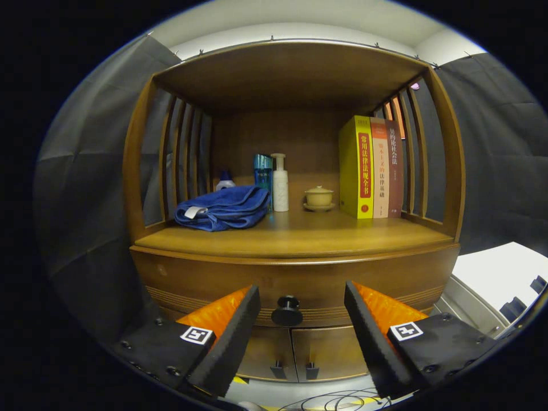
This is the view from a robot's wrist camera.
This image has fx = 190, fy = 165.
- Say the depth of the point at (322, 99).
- 50.2 cm
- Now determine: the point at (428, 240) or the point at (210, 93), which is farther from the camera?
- The point at (210, 93)
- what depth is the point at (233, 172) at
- 64.6 cm
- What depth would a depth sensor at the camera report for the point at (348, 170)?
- 50.0 cm
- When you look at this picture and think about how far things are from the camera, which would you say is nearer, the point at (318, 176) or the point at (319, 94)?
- The point at (319, 94)
